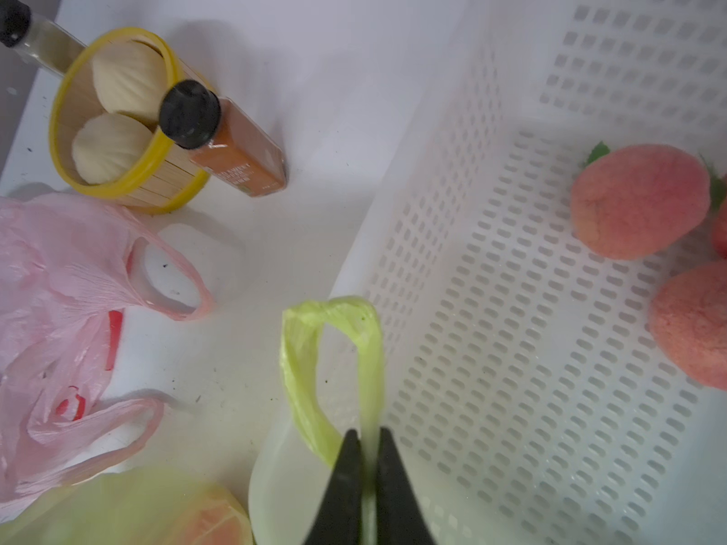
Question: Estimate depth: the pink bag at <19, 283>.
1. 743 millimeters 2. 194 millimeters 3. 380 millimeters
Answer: 3

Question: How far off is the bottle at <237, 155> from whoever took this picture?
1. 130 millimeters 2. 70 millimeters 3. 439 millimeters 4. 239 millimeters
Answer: 4

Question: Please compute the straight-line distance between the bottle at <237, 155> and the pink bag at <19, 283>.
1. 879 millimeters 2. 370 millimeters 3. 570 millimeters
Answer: 2

